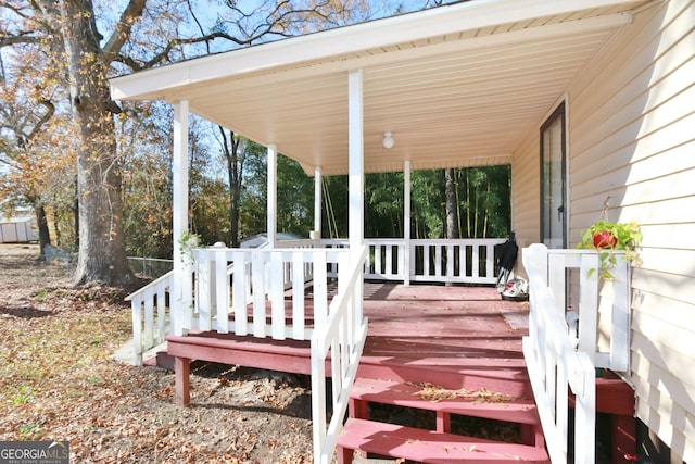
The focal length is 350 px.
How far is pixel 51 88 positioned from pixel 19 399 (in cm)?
769

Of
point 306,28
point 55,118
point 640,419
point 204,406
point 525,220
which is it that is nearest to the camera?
point 640,419

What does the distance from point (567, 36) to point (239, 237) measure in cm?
1297

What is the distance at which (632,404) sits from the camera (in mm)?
2076

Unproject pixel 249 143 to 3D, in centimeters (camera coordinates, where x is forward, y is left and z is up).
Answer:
(1420, 394, 353)

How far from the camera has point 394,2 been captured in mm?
10578

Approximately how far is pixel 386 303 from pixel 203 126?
10566 millimetres

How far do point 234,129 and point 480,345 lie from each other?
3.71m

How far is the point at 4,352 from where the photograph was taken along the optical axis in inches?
171

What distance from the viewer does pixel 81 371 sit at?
12.8ft

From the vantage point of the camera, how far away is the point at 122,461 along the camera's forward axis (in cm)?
246

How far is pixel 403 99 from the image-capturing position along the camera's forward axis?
3.56 m

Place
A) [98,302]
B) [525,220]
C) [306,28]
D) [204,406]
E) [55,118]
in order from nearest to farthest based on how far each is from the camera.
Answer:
[204,406]
[525,220]
[98,302]
[55,118]
[306,28]

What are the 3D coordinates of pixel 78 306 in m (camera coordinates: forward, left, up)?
(6.42, 4.87, -1.36)

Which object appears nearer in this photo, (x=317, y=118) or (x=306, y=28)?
(x=317, y=118)

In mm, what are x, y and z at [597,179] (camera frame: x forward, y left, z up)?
(2713, -1919, 400)

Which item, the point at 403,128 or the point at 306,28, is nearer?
the point at 403,128

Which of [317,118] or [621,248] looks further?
[317,118]

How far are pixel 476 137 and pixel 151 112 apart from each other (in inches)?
290

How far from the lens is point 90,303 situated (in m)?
6.60

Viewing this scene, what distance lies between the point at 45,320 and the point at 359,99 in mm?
6200

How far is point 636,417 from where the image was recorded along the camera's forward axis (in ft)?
6.84

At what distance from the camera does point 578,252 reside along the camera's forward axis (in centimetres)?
213
